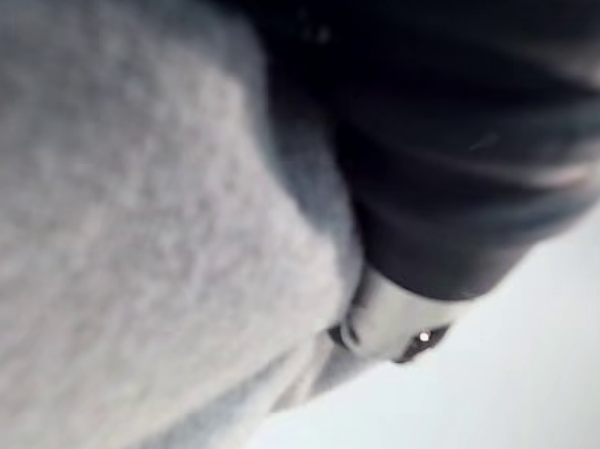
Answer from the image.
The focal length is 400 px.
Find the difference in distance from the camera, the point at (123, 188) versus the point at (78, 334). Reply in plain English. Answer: Around 2 cm deeper.
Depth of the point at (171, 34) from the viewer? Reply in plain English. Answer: I'd say 8 cm.
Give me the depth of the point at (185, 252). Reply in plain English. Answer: Somewhere near 6 cm.
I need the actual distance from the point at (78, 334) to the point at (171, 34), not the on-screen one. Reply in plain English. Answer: Around 6 cm.
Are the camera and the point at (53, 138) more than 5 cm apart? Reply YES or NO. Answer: YES
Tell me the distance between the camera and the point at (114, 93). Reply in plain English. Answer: Approximately 8 cm.
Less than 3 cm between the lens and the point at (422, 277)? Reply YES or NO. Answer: NO
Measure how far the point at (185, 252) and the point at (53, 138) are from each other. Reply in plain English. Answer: My estimate is 3 cm.
